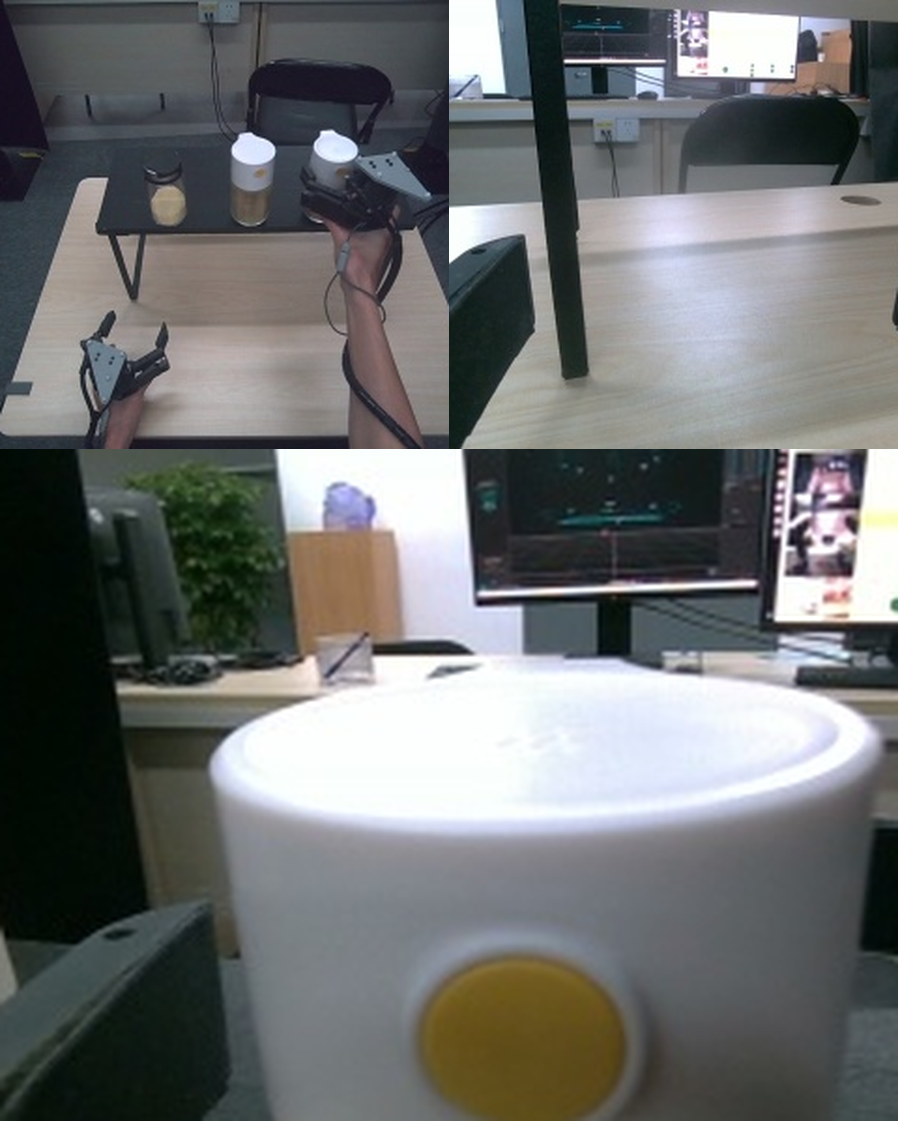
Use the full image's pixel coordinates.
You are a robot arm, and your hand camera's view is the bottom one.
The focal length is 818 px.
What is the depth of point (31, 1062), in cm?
6.1
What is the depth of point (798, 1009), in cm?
6.0
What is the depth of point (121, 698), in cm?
162.2
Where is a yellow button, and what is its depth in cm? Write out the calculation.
Location: (523, 1044)
Edge pixels: (419, 1044), (625, 1044)
Apparent size = 625 - 419 = 206 px
Actual size ≈ 1.4 cm
Depth = focal length × actual size / apparent size = 818 × 1.4 / 206 = 5.6 cm
